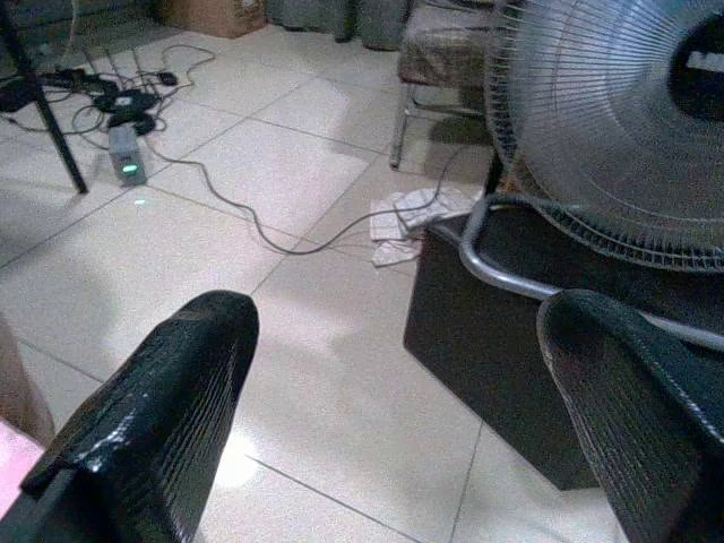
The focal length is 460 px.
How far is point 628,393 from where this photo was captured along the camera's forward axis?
73 mm

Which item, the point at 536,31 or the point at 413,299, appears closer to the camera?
the point at 536,31

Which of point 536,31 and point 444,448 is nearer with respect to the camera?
point 536,31

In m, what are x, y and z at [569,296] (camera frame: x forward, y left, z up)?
(0.095, -0.042, -0.005)

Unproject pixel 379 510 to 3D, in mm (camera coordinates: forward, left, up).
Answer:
(729, -25, -374)

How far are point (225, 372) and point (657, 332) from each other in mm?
74

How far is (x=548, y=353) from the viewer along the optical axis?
100mm

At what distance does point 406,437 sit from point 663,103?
62.6cm

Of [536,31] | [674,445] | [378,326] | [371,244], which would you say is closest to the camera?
[674,445]

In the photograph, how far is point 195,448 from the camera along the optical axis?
71 millimetres

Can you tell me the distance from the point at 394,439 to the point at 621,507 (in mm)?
785

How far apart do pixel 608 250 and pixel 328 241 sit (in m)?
0.74

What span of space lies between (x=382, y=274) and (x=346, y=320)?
0.18 meters

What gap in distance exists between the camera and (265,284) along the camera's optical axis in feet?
3.57

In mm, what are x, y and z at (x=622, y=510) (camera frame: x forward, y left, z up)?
(76, -43, -39)

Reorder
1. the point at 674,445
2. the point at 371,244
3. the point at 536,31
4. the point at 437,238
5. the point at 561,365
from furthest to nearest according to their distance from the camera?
the point at 371,244 > the point at 437,238 > the point at 536,31 > the point at 561,365 > the point at 674,445

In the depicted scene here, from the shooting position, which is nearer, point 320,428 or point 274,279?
point 320,428

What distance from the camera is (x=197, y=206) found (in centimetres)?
130.6

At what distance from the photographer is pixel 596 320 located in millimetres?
82

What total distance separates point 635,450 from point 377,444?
787 millimetres

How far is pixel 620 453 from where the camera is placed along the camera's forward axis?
76 millimetres

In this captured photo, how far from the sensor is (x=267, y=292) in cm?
106.9

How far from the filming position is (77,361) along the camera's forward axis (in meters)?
0.91
